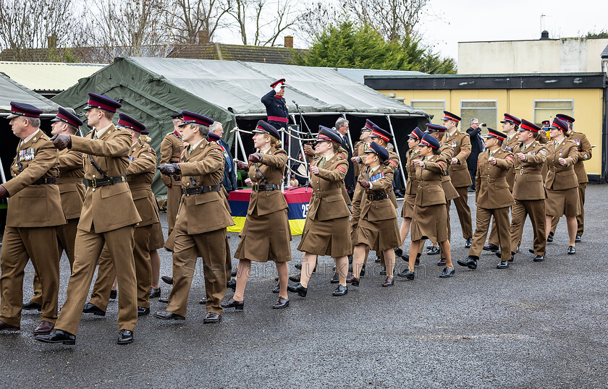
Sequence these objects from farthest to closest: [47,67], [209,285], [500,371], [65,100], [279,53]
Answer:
1. [279,53]
2. [47,67]
3. [65,100]
4. [209,285]
5. [500,371]

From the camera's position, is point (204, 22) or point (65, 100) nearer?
point (65, 100)

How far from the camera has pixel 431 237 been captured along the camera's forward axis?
834 cm

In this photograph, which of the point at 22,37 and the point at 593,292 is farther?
the point at 22,37

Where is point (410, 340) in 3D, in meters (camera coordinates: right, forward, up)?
(0.88, 5.84, -1.21)

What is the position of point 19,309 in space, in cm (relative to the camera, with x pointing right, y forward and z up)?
(-240, 596, -97)

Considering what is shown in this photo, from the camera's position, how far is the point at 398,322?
640cm

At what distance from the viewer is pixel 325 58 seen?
28172 millimetres

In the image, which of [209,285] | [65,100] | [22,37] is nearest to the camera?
[209,285]

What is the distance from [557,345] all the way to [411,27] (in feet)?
122

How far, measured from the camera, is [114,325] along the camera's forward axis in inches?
245

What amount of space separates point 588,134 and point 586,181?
10.6m

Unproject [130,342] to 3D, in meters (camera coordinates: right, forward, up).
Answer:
(-1.41, 5.71, -1.20)

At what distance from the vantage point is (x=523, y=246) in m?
10.6

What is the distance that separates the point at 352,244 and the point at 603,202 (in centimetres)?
1056

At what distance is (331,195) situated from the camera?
7.34 metres

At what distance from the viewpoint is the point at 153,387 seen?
4738mm

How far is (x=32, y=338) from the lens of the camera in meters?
5.84

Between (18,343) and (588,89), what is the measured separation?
1923 centimetres

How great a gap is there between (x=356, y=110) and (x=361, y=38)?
500 inches

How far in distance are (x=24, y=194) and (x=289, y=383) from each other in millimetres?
2886

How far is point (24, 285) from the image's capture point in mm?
7840
